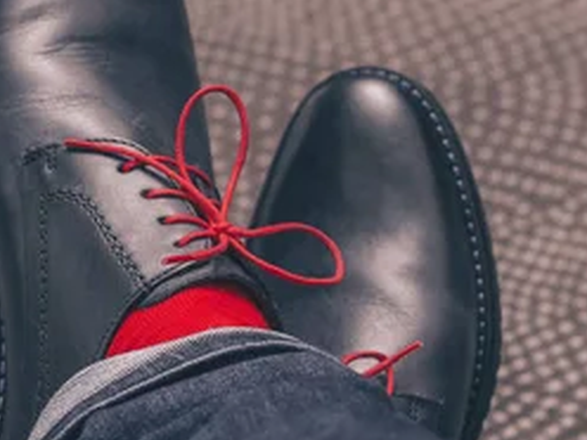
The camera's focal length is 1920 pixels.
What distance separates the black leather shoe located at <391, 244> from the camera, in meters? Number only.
0.735

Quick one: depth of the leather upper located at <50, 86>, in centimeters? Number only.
72.6

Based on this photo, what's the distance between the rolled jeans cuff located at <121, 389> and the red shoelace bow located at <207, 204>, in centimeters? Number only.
11.8

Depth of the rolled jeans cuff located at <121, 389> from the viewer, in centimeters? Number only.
57.4

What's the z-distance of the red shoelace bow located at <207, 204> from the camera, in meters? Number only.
0.674

